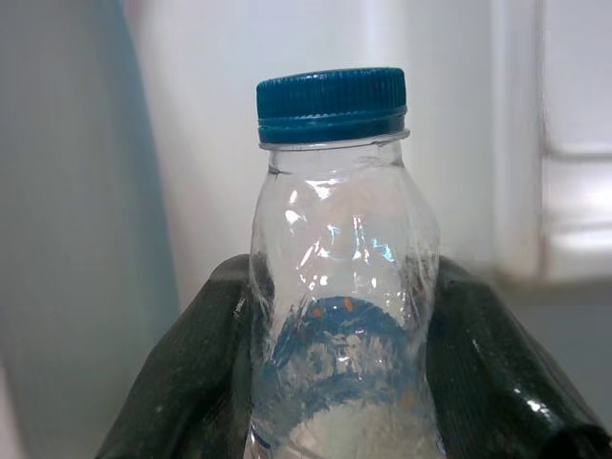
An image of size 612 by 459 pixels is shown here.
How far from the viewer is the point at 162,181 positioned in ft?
0.451

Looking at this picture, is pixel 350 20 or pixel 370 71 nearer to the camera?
pixel 370 71

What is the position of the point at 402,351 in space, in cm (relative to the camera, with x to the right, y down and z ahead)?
(1.7, 2.3, 7.2)

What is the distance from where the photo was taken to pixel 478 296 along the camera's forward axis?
0.070m

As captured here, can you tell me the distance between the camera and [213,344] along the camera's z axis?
6.4 cm

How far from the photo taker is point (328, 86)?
0.065m

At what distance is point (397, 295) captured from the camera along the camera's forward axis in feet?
0.237

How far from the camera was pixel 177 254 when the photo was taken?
0.141 metres

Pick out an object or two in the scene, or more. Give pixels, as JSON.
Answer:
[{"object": "clear blue-capped water bottle", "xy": [336, 277]}]

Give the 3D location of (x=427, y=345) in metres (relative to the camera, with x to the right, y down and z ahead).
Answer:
(0.024, 0.023, 0.077)

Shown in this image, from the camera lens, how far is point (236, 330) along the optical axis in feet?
0.226

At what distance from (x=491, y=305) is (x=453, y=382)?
0.051ft

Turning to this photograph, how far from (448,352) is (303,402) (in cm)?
2.9

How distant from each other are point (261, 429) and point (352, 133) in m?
0.061

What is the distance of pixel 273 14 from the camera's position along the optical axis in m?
0.127

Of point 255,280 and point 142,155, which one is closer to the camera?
point 255,280

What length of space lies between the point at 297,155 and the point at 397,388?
0.156 ft

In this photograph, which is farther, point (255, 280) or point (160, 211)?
point (160, 211)
